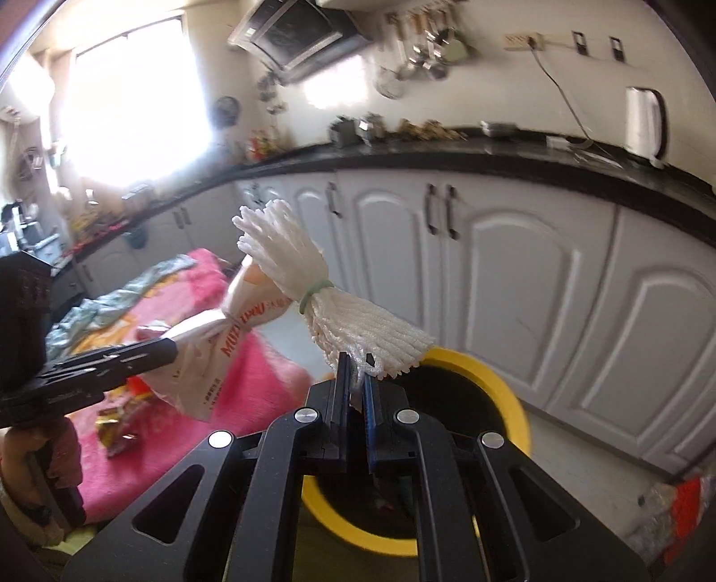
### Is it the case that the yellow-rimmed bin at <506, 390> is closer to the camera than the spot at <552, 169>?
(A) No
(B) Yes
B

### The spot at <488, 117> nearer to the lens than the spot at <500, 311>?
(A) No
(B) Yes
A

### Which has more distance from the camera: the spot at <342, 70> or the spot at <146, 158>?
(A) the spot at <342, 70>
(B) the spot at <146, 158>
B

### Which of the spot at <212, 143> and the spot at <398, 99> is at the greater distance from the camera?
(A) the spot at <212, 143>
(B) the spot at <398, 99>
A

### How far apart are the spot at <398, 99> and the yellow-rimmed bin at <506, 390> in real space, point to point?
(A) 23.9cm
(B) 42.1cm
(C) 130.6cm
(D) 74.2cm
C

